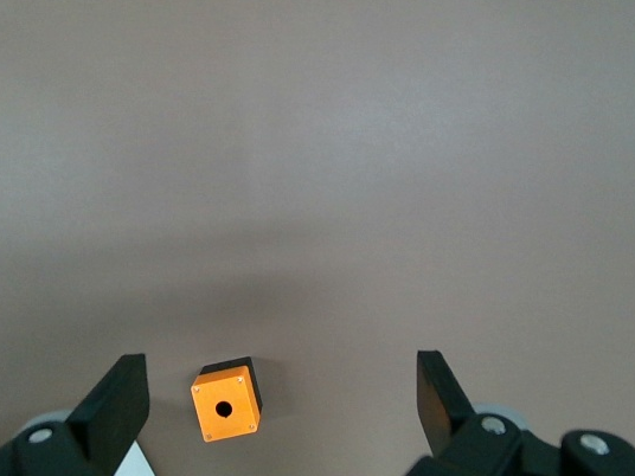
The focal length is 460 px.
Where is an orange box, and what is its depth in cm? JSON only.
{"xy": [224, 390], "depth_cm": 59.2}
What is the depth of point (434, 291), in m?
0.64
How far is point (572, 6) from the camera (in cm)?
61.0
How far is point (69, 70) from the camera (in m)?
0.64
